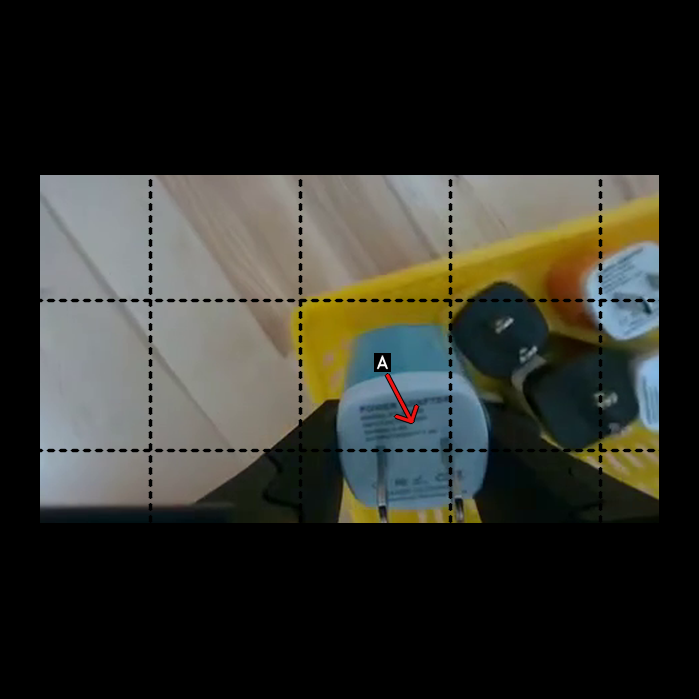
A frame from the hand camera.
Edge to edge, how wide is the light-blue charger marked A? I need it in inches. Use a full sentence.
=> Measured across, the light-blue charger marked A comes to 1.2 in.
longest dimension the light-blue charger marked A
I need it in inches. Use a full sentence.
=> From one end to the other, the light-blue charger marked A is roughly 1.7 in.
